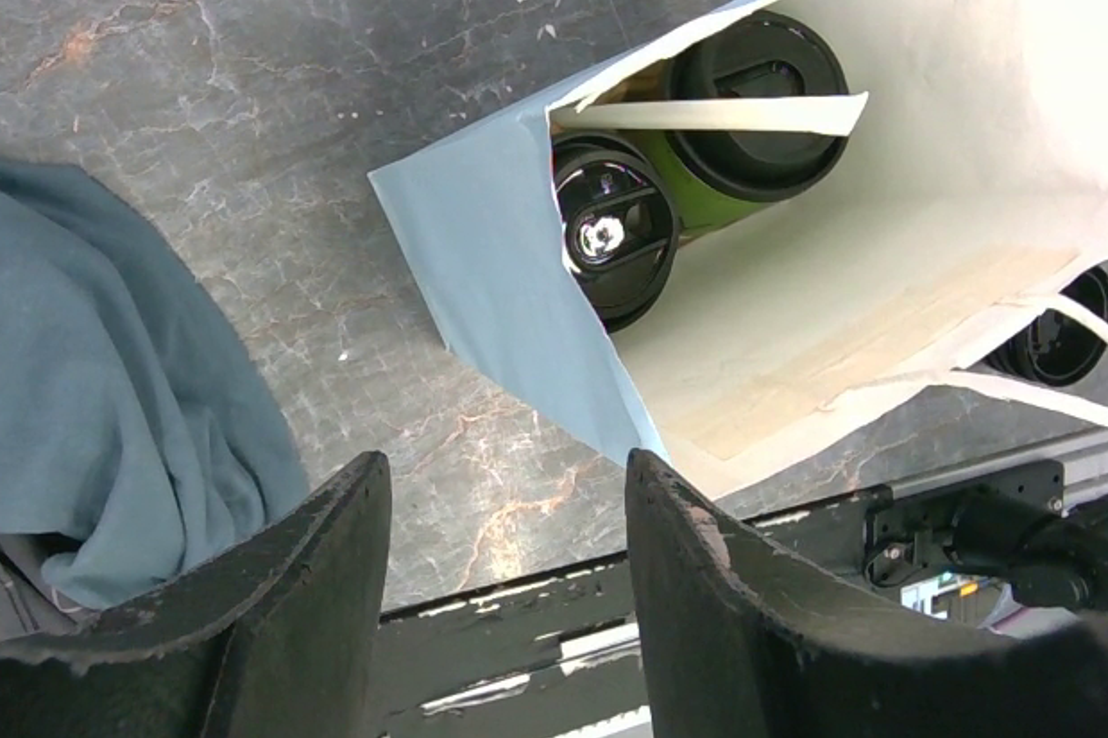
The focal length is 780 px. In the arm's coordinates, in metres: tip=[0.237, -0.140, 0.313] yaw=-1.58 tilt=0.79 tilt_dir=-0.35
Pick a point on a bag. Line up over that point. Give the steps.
Bag: pixel (1022, 149)
Spot straight below the gripper: (336, 327)
Offset right in the image ≈ 0.242 m
Offset up in the image ≈ 0.079 m
Image right, in the arm's axes = (cos(yaw), sin(yaw)) = (cos(-1.58), sin(-1.58)) = (-0.009, -1.000)
Image up, in the arm's axes = (-sin(yaw), cos(yaw)) = (1.000, -0.009)
Move = offset right × image right + offset up × image up = 0.242 × (-0.009, -1.000) + 0.079 × (1.000, -0.009) = (0.077, -0.243) m
New position = tip + move = (0.237, -0.140) + (0.077, -0.243) = (0.314, -0.383) m
Length of the move = √(0.077² + (-0.243)²) = 0.255 m
Lined up to begin with (within 0.02 m)? 0.255 ≥ 0.02, so no
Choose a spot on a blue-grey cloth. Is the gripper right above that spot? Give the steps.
Blue-grey cloth: pixel (52, 357)
Spot straight below the gripper: (336, 327)
Offset right in the image ≈ -0.120 m
Offset up in the image ≈ 0.002 m
Image right, in the arm's axes = (cos(yaw), sin(yaw)) = (cos(-1.58), sin(-1.58)) = (-0.009, -1.000)
Image up, in the arm's axes = (-sin(yaw), cos(yaw)) = (1.000, -0.009)
Move = offset right × image right + offset up × image up = -0.120 × (-0.009, -1.000) + 0.002 × (1.000, -0.009) = (0.003, 0.120) m
New position = tip + move = (0.237, -0.140) + (0.003, 0.120) = (0.240, -0.020) m
Length of the move = √(0.003² + 0.120²) = 0.120 m
Lined up (within 0.02 m)? 0.120 ≥ 0.02, so no
